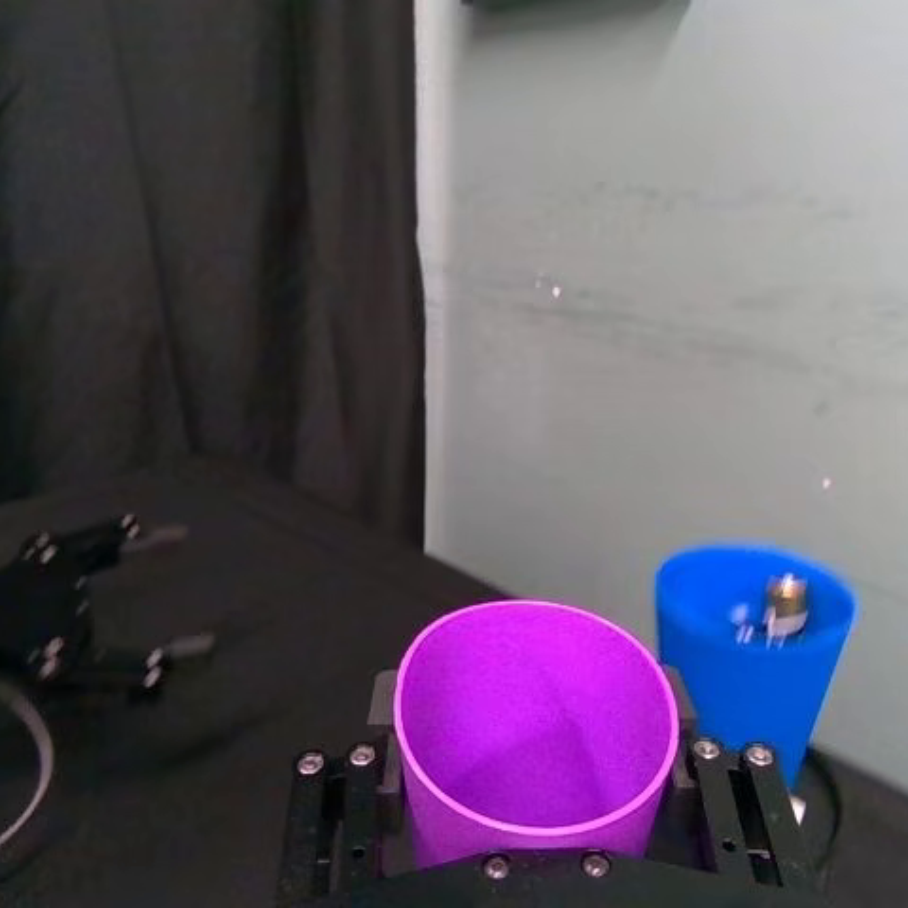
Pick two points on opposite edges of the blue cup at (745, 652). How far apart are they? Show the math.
Physical span ≈ 5.4 cm
Endpoints: (657, 619), (829, 683)
Apparent span = √((829 - 657)² + (683 - 619)²) = 184 px
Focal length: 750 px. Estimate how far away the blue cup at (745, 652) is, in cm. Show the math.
Depth = focal length × physical span / apparent span = 750 × 5.4 / 184 = 22.0 cm
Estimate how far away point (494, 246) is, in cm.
88.9
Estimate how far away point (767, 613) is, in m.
0.262
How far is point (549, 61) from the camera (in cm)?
77.1
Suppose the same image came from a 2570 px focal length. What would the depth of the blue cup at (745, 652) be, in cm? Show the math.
Depth = focal length × physical span / apparent span = 2570 × 5.4 / 184 = 75.4 cm
